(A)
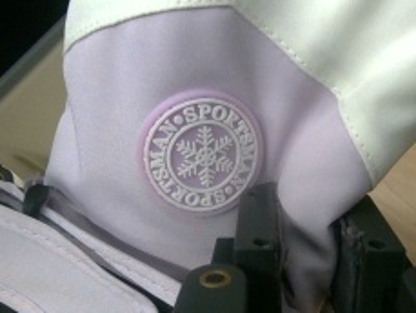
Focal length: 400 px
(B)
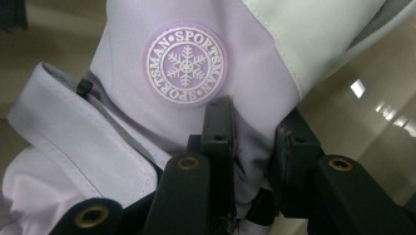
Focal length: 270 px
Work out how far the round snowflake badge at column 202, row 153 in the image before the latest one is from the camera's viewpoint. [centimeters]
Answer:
8.3 centimetres
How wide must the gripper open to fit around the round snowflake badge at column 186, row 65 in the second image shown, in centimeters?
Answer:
2.4 centimetres
